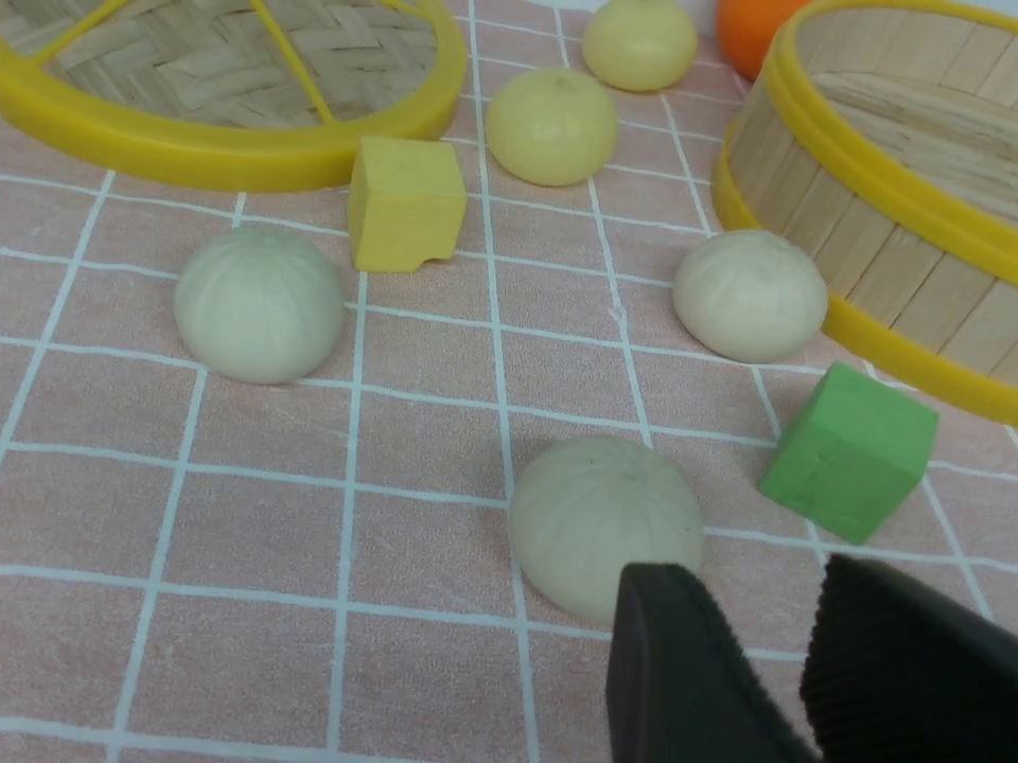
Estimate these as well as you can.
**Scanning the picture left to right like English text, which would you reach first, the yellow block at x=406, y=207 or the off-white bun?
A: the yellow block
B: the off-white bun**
A

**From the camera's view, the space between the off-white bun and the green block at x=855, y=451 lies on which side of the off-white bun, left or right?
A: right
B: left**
A

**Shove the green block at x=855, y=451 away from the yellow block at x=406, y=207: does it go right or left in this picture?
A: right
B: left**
A

